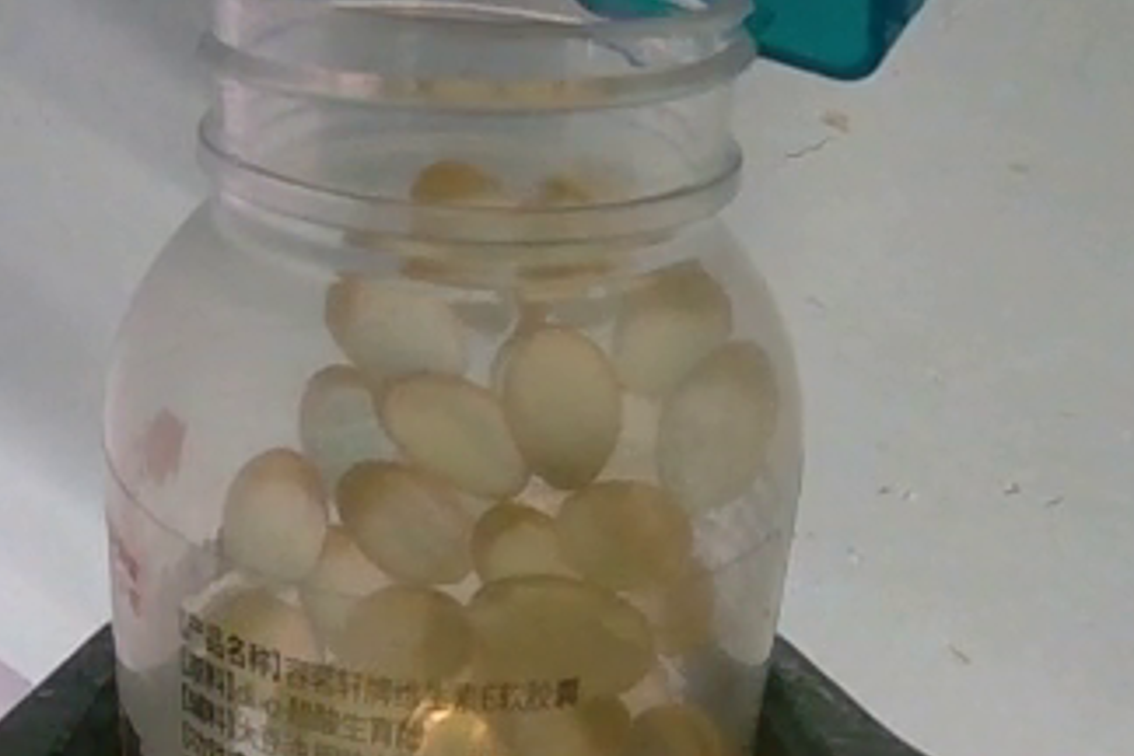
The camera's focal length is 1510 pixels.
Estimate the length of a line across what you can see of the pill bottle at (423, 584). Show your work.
Physical size ≈ 4.6 cm
Edge pixels: (113, 584), (778, 584)
Size in the image = 778 - 113 = 665 px
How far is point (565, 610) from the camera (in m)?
0.09
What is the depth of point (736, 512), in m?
0.10
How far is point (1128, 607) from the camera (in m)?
0.17
